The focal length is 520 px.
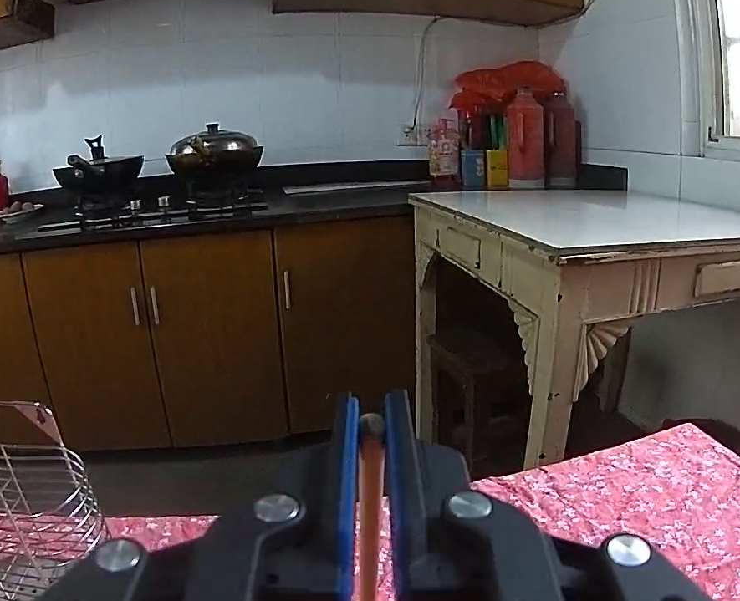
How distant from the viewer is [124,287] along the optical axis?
1.331 metres

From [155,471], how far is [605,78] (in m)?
2.040

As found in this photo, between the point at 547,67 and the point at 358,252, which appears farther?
the point at 547,67

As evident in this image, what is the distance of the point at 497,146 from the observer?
1.920m

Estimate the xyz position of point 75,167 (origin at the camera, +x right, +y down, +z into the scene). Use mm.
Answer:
(-884, -391, 1325)

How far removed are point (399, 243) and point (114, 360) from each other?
91.6 cm

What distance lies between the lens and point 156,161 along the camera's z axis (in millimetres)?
1770

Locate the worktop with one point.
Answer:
(665, 557)

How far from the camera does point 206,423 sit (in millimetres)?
1516

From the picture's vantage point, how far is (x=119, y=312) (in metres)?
1.347

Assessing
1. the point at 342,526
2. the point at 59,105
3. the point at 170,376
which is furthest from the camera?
the point at 59,105

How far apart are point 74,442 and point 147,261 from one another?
0.680 m

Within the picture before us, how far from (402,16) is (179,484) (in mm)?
1878

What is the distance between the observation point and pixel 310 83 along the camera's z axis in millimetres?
1826

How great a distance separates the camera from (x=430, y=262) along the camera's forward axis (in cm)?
136.0

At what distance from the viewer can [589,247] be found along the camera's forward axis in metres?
0.688

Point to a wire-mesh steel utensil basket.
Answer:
(10, 523)

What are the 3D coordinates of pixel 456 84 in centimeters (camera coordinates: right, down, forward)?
(35.6, -88.2, 195.1)

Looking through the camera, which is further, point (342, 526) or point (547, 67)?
point (547, 67)
